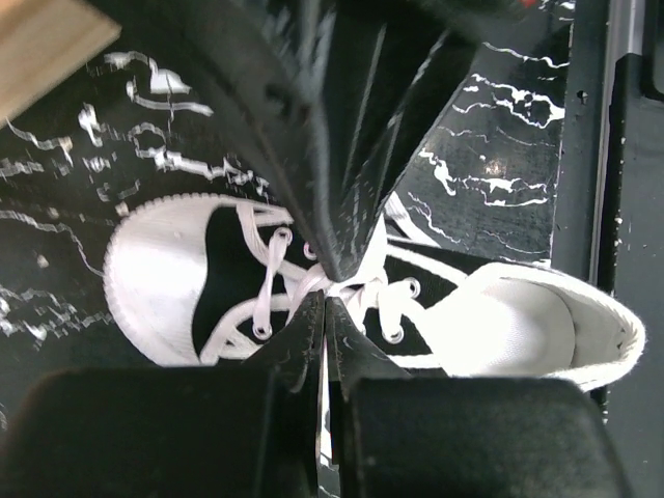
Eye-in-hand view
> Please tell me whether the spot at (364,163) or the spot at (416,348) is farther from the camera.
The spot at (416,348).
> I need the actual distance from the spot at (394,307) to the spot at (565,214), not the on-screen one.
188 millimetres.
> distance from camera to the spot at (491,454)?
31 millimetres.
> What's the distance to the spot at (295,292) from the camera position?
175 millimetres.
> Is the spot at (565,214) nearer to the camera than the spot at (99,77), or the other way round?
The spot at (99,77).
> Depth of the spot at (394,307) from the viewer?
158 millimetres.
